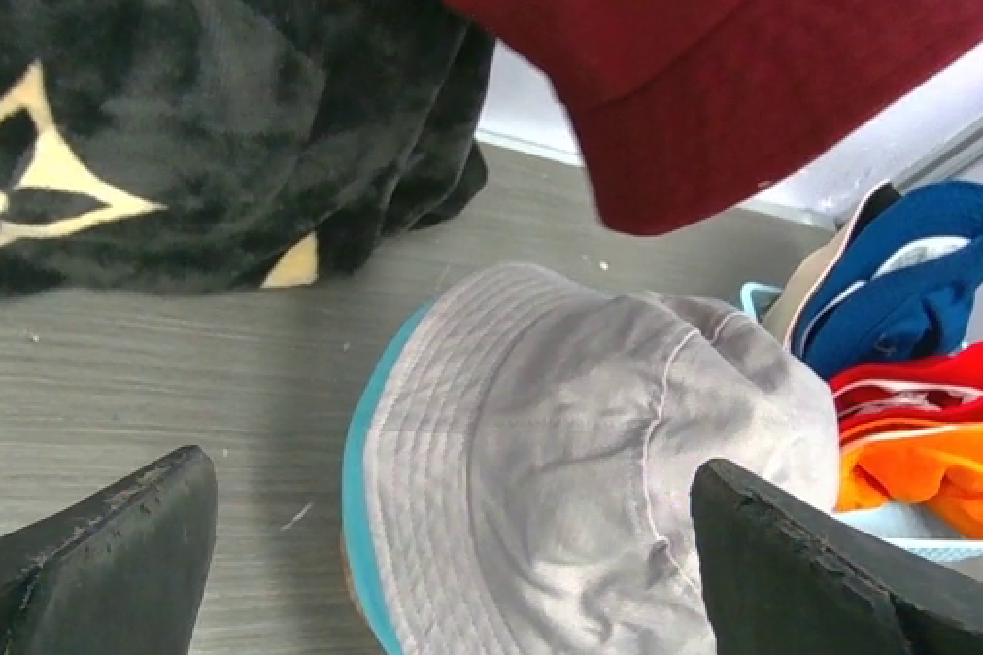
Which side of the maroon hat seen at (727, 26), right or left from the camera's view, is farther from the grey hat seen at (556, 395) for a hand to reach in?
right

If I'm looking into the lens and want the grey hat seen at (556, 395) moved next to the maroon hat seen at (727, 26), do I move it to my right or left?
left

